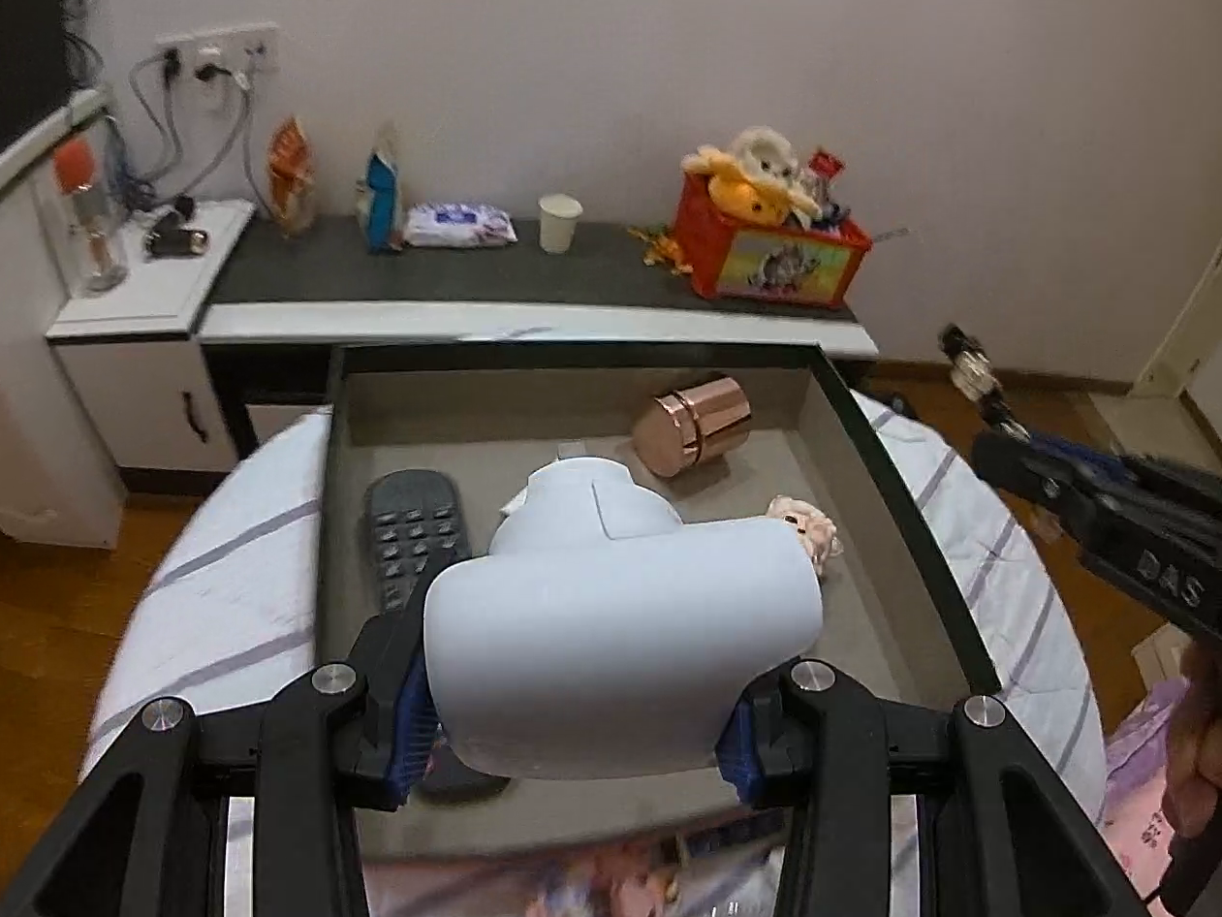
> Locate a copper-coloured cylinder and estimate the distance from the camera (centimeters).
(693,426), 30.4 centimeters
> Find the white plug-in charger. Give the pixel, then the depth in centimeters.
(625,649), 7.6 centimeters
